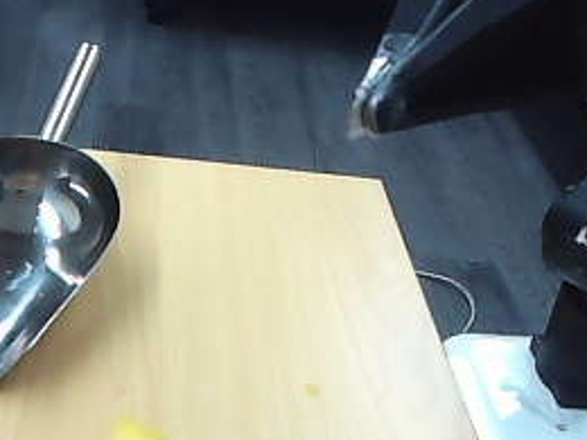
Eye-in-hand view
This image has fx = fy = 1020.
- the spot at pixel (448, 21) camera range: 0.30 meters.
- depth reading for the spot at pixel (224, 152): 2.33 meters.
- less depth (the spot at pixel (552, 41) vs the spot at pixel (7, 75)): The spot at pixel (552, 41).
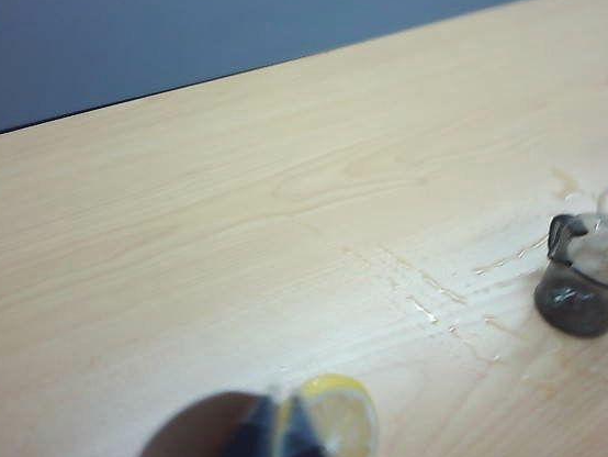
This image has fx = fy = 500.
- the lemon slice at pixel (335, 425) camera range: 0.19 meters.
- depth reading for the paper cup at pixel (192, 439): 0.21 meters.
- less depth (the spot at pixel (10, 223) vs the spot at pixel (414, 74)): The spot at pixel (10, 223).
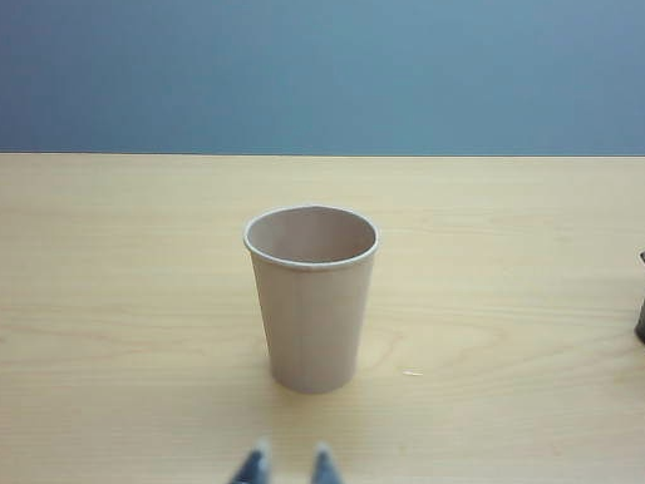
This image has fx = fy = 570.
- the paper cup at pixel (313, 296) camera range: 0.29 meters.
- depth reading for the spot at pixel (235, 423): 0.32 meters.
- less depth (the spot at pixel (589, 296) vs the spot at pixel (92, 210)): The spot at pixel (589, 296).
